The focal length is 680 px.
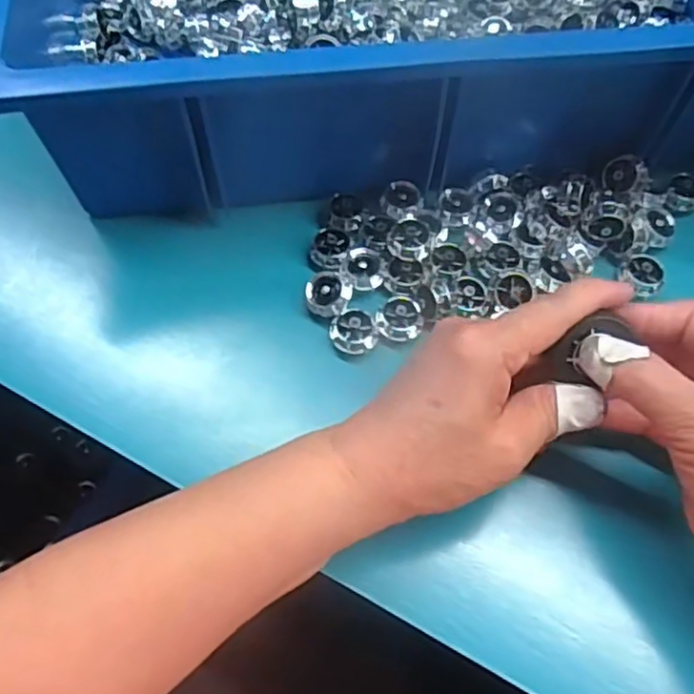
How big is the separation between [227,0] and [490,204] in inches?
8.80

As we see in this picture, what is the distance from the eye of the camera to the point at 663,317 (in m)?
0.300

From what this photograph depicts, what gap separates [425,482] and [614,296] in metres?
0.117

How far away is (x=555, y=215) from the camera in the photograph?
0.382 metres

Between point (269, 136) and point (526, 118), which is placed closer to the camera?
point (269, 136)

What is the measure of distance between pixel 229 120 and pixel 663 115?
239mm

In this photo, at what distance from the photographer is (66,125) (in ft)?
1.109

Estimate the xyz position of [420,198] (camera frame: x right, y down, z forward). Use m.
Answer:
(0.043, -0.087, 0.398)

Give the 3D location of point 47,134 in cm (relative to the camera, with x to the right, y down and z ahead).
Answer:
(-15.1, -10.7, 34.3)

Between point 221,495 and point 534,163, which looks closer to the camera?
point 221,495

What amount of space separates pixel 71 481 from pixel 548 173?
0.411 meters

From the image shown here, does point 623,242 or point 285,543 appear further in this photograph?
point 623,242

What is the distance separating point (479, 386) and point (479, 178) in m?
0.176

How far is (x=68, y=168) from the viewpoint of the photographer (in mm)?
367

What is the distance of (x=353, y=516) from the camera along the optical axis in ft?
0.903

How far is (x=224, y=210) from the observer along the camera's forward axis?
39.3 cm

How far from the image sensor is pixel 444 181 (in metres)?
0.395

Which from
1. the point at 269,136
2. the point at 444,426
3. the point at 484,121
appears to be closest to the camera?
the point at 444,426

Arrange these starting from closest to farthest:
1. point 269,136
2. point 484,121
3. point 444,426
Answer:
point 444,426
point 269,136
point 484,121

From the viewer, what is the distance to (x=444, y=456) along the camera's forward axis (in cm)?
26.8

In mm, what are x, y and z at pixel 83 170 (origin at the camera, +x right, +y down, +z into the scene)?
(-142, -96, 369)

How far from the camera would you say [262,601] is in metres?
0.285

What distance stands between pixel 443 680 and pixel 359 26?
41.7cm
